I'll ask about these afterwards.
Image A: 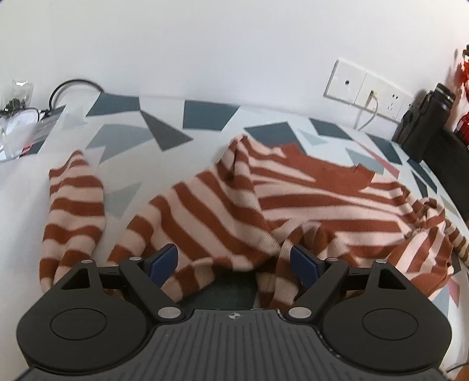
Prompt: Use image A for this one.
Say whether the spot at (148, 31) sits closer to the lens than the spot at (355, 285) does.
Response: no

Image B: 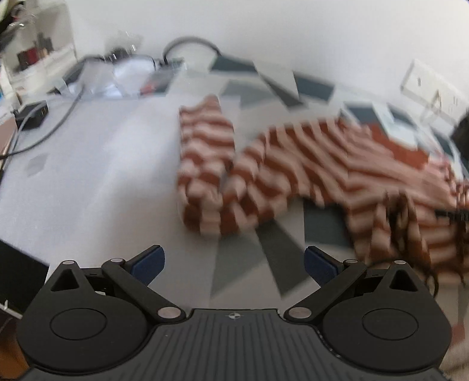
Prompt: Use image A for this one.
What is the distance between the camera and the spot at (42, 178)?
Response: 8.4 in

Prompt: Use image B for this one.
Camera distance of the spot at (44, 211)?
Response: 7.7 in

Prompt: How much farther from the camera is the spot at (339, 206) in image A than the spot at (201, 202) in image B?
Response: 1.5 in

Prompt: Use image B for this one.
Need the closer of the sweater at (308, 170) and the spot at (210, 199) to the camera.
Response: the spot at (210, 199)

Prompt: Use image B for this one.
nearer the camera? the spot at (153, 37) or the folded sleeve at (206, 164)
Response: the folded sleeve at (206, 164)

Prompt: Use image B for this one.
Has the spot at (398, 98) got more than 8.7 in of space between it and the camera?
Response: yes

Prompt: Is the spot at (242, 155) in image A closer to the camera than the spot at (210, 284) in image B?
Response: no

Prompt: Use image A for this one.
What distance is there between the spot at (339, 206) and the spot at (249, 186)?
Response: 4.3 in

